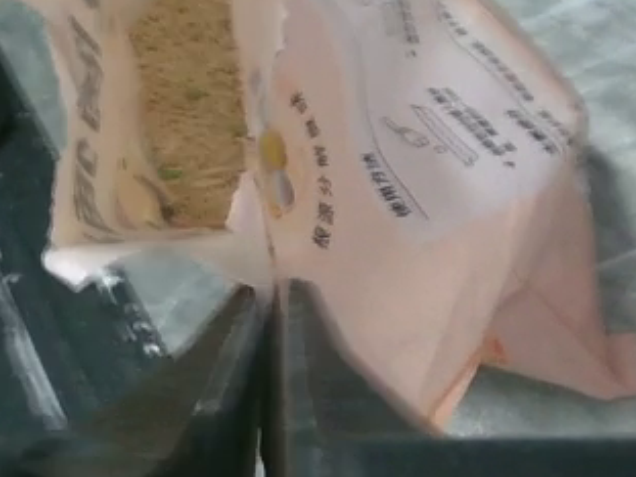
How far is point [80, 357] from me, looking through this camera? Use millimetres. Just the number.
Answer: 398
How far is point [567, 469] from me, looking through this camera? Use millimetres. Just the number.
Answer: 34
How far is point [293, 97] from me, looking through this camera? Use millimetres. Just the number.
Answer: 158
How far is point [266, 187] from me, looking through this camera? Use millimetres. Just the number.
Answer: 147
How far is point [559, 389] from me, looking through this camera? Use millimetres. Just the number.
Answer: 290
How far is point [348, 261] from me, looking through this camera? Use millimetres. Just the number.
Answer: 162
